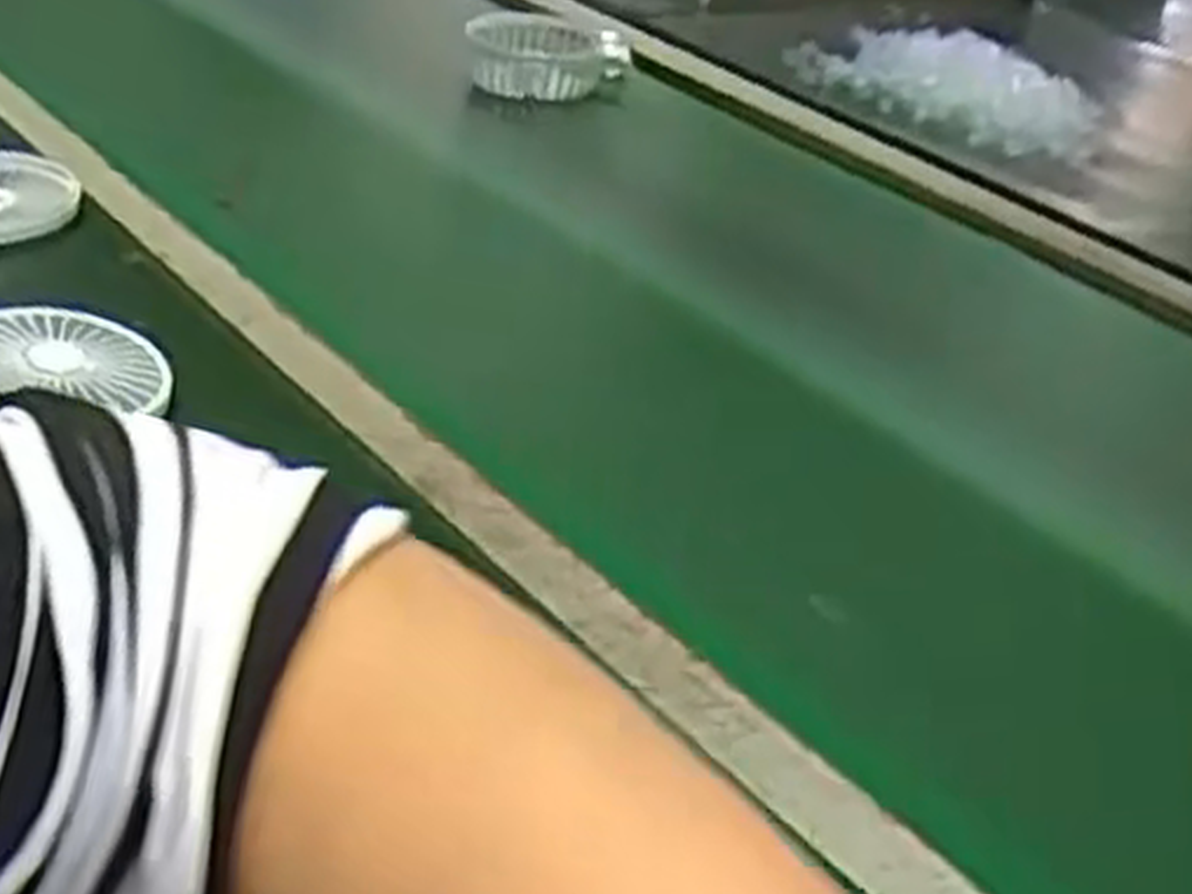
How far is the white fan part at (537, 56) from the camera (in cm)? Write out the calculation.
Edges: (467, 42), (631, 59)
Actual size ≈ 11.3 cm
Size in pixels = √((631 − 467)² + (59 − 42)²) = 165 px
Focal length ≈ 1560 px
Distance from the camera = focal length × actual size ÷ size in pixels = 1560 × 11.3 ÷ 165 = 106.8 cm
